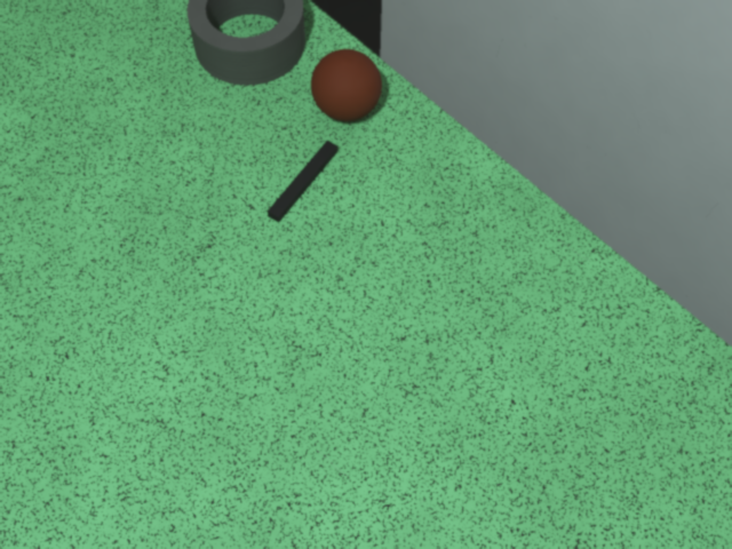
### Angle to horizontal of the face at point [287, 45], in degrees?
89

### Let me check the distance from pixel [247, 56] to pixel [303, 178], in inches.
5.2

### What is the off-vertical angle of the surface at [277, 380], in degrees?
90

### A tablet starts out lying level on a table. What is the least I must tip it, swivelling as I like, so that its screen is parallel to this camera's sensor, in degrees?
29

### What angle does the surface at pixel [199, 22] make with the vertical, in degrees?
89

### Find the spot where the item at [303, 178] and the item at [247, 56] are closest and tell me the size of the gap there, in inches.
3.8

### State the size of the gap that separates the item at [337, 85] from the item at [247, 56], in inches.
1.6

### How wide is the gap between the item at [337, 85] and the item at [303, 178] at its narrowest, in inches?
0.8

